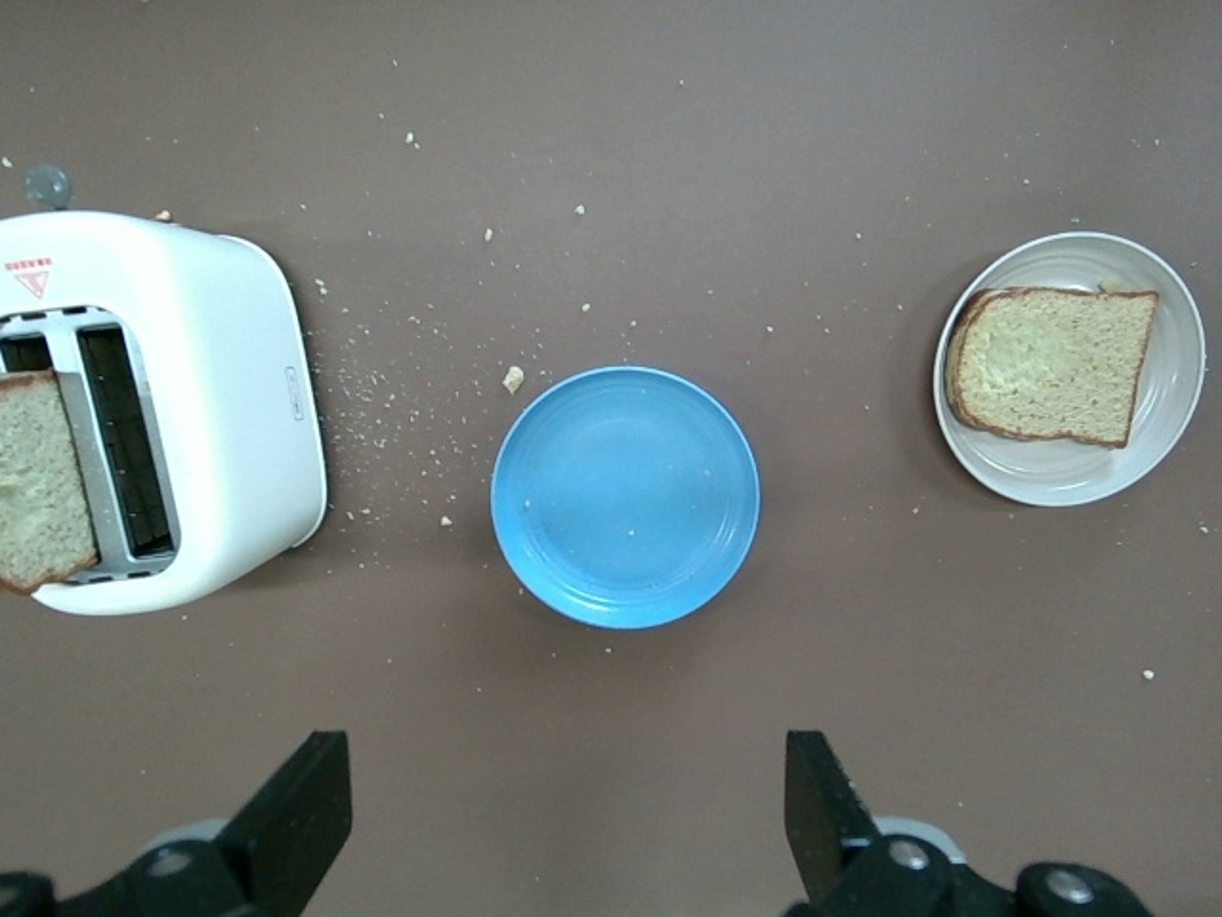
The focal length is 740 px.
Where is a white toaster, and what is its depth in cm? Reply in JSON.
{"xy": [212, 362], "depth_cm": 41.4}
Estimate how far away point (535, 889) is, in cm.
62.9
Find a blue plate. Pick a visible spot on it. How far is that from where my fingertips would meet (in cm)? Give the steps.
Where the fingertips would meet: at (570, 746), depth ≈ 16.4 cm
Blue plate: at (627, 497), depth ≈ 56.5 cm
Forward = object depth - fingertip depth = 56.5 - 16.4 = 40.1 cm
Right of the fingertips ≈ 1.8 cm
Down from the fingertips ≈ -3.9 cm
Distance = sqrt(forward^2 + right^2 + down^2) = sqrt(40.1^2 + 1.8^2 + (-3.9)^2) = 40.3 cm
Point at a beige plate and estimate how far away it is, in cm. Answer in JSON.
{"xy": [1169, 304], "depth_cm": 53.0}
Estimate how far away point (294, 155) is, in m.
0.527
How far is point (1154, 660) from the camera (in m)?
0.596
